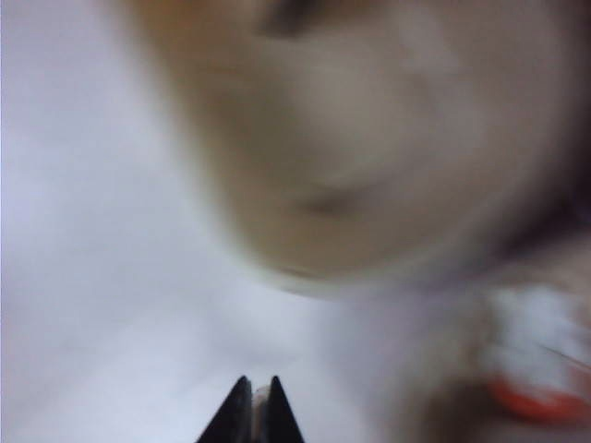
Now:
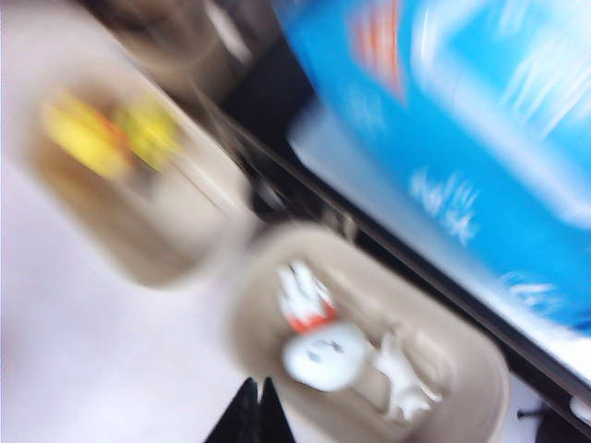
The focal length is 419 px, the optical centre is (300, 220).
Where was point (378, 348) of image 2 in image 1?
out of view
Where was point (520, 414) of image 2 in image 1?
out of view
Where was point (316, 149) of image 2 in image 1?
out of view
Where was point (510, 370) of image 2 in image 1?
out of view
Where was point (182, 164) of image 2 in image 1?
out of view
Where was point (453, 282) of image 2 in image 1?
out of view
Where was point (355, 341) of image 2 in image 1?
out of view
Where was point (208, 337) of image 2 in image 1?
[298, 330]
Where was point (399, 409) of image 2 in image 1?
out of view
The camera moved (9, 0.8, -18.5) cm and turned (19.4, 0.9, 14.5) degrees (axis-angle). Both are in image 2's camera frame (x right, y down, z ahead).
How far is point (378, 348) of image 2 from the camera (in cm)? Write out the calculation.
Match in image 1: out of view, so can't triangulate
Depth: about 32.1 cm
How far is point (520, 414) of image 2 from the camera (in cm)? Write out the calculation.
Match in image 1: out of view, so can't triangulate
Depth: about 31.0 cm
